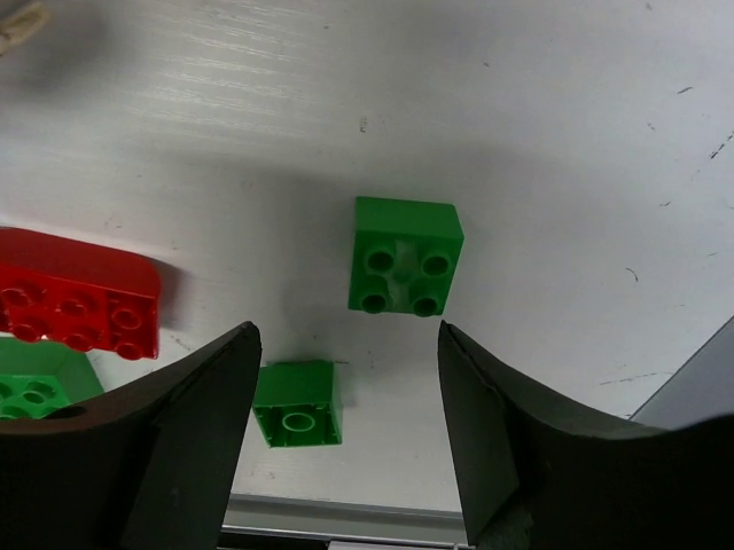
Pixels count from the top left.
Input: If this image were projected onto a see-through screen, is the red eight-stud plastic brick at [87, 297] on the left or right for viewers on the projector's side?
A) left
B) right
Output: A) left
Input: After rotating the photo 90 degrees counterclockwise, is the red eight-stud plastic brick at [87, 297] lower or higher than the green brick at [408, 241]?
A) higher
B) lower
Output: B) lower
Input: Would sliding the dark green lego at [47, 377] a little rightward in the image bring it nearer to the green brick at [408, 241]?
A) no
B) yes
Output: B) yes
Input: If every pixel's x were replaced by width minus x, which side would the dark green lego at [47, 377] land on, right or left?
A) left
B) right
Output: B) right
